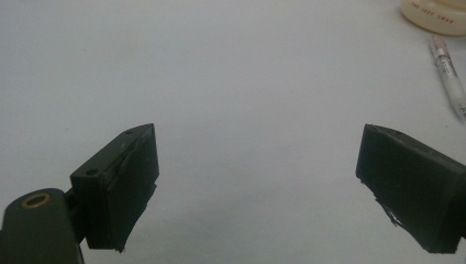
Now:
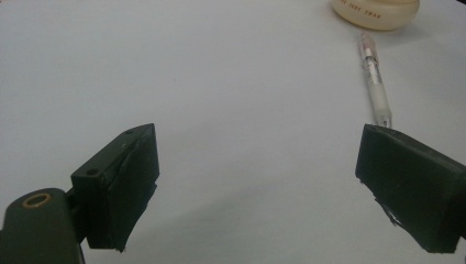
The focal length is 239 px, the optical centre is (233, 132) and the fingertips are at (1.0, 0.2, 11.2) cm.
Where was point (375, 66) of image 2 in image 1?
[449, 63]
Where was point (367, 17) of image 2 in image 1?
[439, 21]
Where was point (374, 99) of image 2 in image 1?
[449, 90]
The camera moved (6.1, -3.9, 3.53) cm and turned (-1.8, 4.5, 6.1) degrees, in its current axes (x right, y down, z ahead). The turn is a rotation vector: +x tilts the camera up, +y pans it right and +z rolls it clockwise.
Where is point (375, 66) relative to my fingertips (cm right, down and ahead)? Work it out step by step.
Match in image 1: (449, 63)
Lens distortion: small
Without the rotation = (449, 63) rotated by (1.8, -4.5, -6.1) degrees = (411, 39)
Shift in x = 411 - 375 = 36 px
Pixels from centre = 411 - 233 = 178 px
Depth = (focal length × move right - pixels from centre × move ahead) / shift = (239 × 6.1 - 178 × 3.53) / 36 = (1457.9 - 628.34) / 36 = 829.56 / 36 = 23.0 cm
Right of the camera ≈ 13.8 cm
Down from the camera ≈ -6.4 cm
From the fingertips = (right, down, depth) - fingertips = (13.8, -6.4, 23.0) - (1.0, 0.2, 11.2) = (12.8, -6.6, 11.8) cm
Between the fingers? no
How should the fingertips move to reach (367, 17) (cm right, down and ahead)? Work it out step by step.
Match in image 1: (439, 21)
Lens distortion: small
Without the rotation = (439, 21) rotated by (1.8, -4.5, -6.1) degrees = (399, -1)
Shift in x = 399 - 367 = 32 px
Pixels from centre = 399 - 233 = 166 px
Depth = (focal length × move right - pixels from centre × move ahead) / shift = (239 × 6.1 - 166 × 3.53) / 32 = (1457.9 - 585.98) / 32 = 871.92 / 32 = 27.2 cm
Right of the camera ≈ 15.4 cm
Down from the camera ≈ -13.3 cm
From the fingertips = (right, down, depth) - fingertips = (15.4, -13.3, 27.2) - (1.0, 0.2, 11.2) = (14.4, -13.5, 16.0) cm
Between the fingers? no
